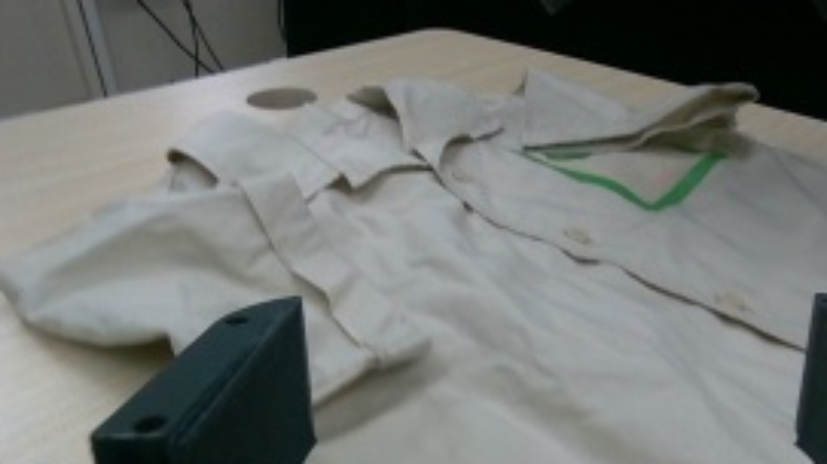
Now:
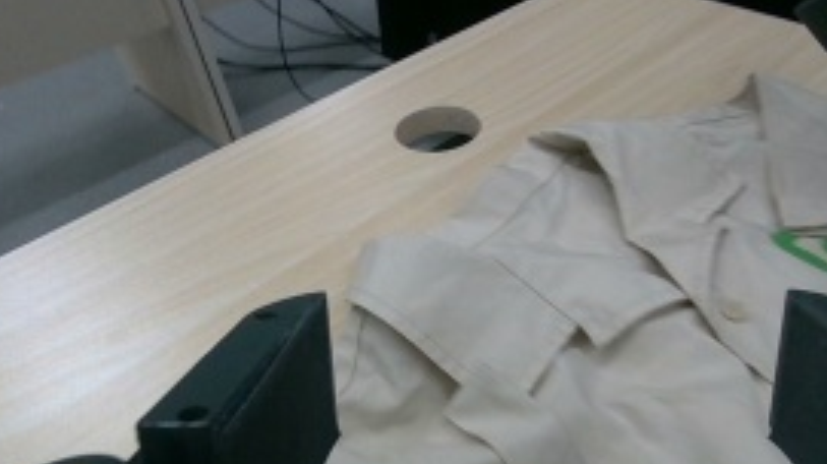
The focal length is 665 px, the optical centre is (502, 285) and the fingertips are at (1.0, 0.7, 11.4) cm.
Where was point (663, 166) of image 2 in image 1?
[440, 108]
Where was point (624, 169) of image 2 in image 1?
[408, 106]
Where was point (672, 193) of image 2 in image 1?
[445, 126]
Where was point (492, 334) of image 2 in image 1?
[274, 173]
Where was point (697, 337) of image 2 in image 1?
[430, 186]
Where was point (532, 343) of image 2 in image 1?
[304, 181]
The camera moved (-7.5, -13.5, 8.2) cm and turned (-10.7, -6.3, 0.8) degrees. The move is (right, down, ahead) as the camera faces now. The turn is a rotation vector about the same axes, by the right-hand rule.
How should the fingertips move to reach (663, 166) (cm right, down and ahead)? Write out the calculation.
Same point in image 1: (440, 108)
Lens distortion: small
Corrected for the turn = (440, 108) rotated by (10.7, 6.3, -0.8) degrees = (508, -32)
Shift in y = -32 - 166 = -198 px
Pixels from centre = -32 - 285 = -317 px
Depth = (focal length · move down - pixels from centre · move ahead) / shift = (665 · (-13.5) - (-317) · 8.2) / (-198) = (-8977.5 - (-2599.4)) / (-198) = -6378.1 / (-198) = 32.2 cm
Right of the camera = (x - centre x) · depth / focal length = (663 - 502) · 32.2 / 665 = 7.8 cm
Down from the camera = (y - centre y) · depth / focal length = (166 - 285) · 32.2 / 665 = -5.8 cm
From the fingertips = (right, down, depth) - fingertips = (7.8, -5.8, 32.2) - (1.0, 0.7, 11.4) = (6.8, -6.5, 20.8) cm
Between the fingers? no
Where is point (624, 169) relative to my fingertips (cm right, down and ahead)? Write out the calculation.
Same point in image 1: (408, 106)
Lens distortion: small
Corrected for the turn = (408, 106) rotated by (10.7, 6.3, -0.8) degrees = (474, -32)
Shift in y = -32 - 169 = -201 px
Pixels from centre = -32 - 285 = -317 px
Depth = (focal length · move down - pixels from centre · move ahead) / shift = (665 · (-13.5) - (-317) · 8.2) / (-201) = (-8977.5 - (-2599.4)) / (-201) = -6378.1 / (-201) = 31.7 cm
Right of the camera = (x - centre x) · depth / focal length = (624 - 502) · 31.7 / 665 = 5.8 cm
Down from the camera = (y - centre y) · depth / focal length = (169 - 285) · 31.7 / 665 = -5.5 cm
From the fingertips = (right, down, depth) - fingertips = (5.8, -5.5, 31.7) - (1.0, 0.7, 11.4) = (4.8, -6.2, 20.3) cm
Between the fingers? no
